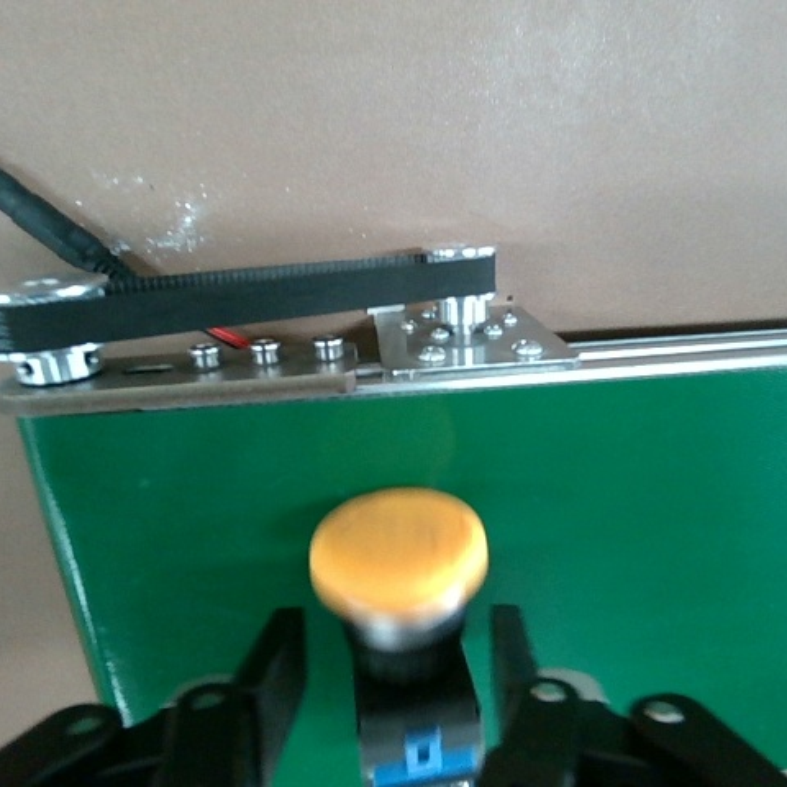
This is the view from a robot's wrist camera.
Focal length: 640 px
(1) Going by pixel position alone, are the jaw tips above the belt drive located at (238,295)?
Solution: no
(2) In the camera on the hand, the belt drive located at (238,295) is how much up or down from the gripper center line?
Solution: up 8.8 cm
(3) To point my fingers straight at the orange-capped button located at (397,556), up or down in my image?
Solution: up
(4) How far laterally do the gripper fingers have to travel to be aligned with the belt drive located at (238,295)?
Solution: left 3.7 cm
